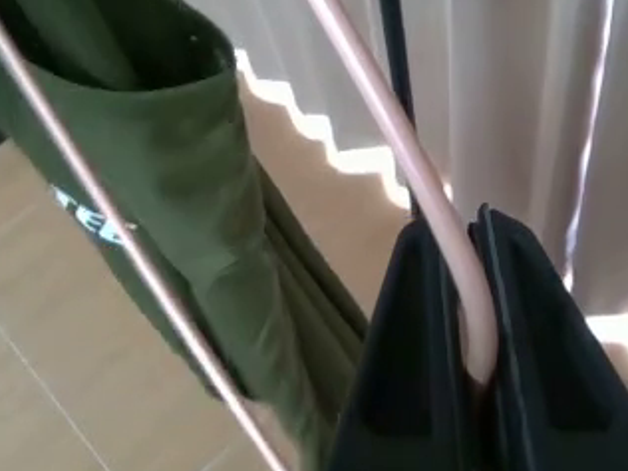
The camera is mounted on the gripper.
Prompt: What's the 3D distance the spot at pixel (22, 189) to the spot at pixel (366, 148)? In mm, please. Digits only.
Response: 864

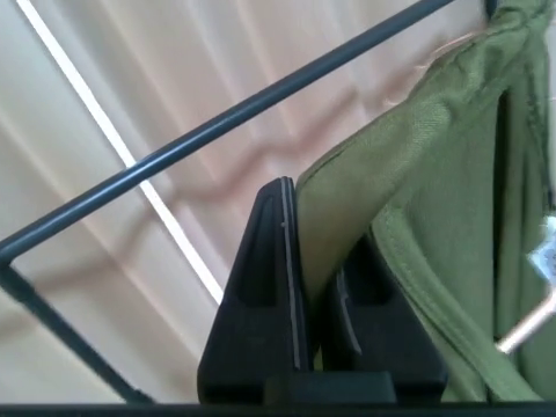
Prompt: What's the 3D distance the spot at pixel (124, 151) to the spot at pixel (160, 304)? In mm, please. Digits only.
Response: 280

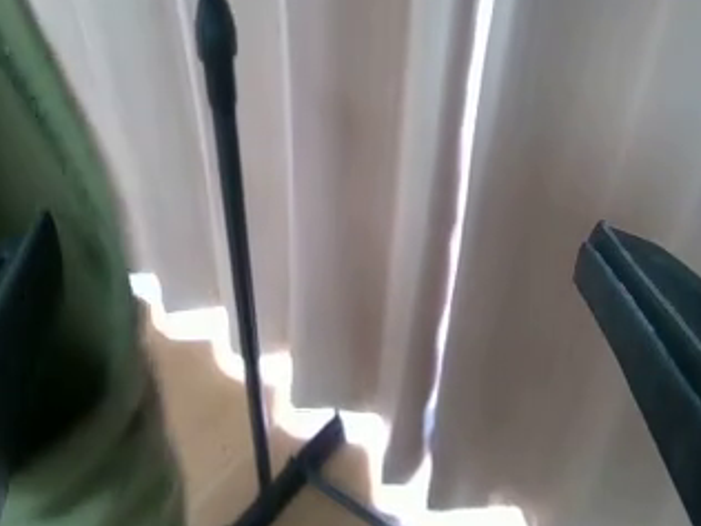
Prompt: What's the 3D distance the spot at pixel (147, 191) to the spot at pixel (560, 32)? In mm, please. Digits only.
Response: 653

